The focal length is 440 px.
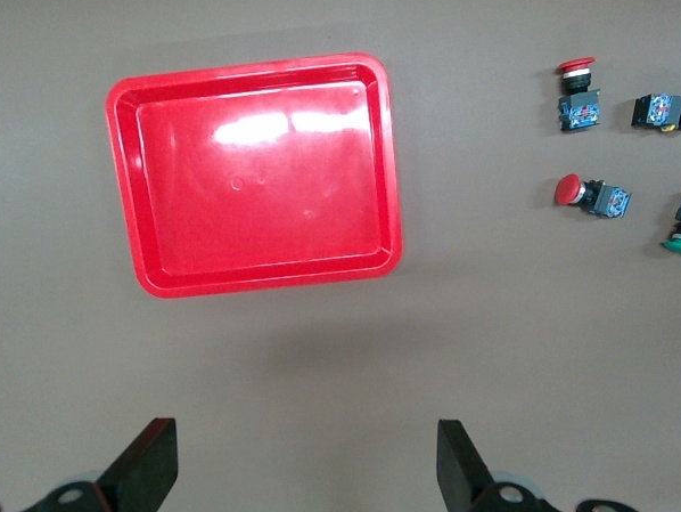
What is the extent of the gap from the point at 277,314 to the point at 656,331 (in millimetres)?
509

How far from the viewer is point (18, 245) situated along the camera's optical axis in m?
0.559

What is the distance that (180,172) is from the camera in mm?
548

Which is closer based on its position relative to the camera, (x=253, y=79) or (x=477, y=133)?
(x=253, y=79)

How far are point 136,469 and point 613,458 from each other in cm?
70.9

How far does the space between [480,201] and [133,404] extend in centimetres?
53.6

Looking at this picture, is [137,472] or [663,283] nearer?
[137,472]

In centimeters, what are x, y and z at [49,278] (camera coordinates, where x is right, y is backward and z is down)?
(-38.0, -56.7, 3.0)

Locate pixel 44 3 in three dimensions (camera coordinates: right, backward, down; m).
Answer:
(-0.346, -0.514, -0.295)

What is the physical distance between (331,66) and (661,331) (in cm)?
55.0

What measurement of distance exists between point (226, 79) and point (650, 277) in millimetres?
592

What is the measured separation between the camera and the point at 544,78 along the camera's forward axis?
1.769 feet

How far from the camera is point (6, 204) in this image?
55.0 centimetres

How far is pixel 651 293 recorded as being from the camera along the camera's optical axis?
1.914ft

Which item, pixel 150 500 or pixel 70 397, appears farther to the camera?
pixel 70 397

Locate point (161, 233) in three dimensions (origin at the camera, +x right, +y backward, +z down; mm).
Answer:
(-229, -560, -29)

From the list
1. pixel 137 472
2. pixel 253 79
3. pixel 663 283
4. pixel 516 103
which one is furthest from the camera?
pixel 663 283

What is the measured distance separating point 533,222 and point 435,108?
0.628ft

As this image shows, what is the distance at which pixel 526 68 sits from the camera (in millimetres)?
537

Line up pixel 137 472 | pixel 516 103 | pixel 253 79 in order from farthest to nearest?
pixel 516 103, pixel 253 79, pixel 137 472

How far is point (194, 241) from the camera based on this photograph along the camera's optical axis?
0.562 m

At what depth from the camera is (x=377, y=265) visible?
54.6 cm

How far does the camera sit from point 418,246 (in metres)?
0.568
